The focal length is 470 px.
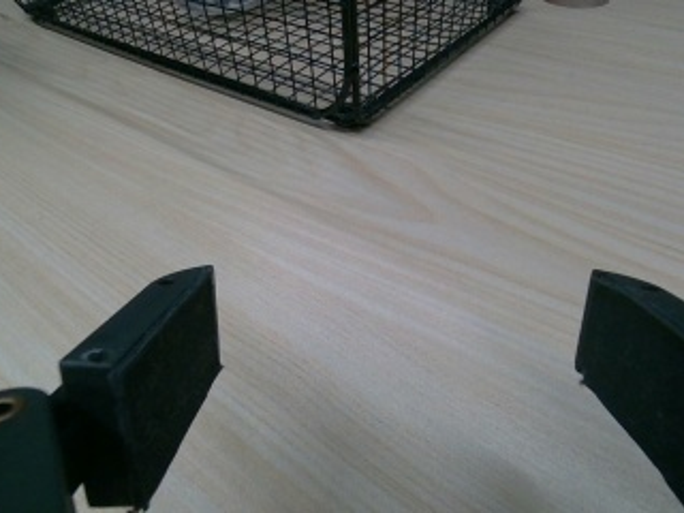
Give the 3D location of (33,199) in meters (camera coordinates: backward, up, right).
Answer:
(-0.206, 0.025, -0.136)

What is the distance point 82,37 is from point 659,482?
1.327ft

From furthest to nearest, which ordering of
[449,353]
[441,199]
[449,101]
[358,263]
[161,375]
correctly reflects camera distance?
[449,101], [441,199], [358,263], [449,353], [161,375]

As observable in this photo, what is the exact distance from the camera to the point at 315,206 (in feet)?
0.626

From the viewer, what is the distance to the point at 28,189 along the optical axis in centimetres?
21.3

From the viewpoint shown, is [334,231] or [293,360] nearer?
[293,360]

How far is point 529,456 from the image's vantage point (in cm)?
11.7

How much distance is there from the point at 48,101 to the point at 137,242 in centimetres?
15.3

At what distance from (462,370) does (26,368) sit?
0.134m

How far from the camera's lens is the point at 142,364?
0.061 metres

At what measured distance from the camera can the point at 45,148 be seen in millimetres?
236

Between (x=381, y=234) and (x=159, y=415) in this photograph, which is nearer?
(x=159, y=415)

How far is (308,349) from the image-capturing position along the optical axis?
14.3 cm

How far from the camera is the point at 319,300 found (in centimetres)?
15.6

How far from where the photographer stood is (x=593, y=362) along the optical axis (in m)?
0.085

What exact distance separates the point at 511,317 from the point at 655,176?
0.103 meters

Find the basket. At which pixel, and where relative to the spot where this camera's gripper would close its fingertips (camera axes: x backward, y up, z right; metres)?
[349, 65], offset (-0.107, 0.097, -0.008)

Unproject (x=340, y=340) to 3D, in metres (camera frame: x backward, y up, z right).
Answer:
(-0.145, -0.026, 0.000)
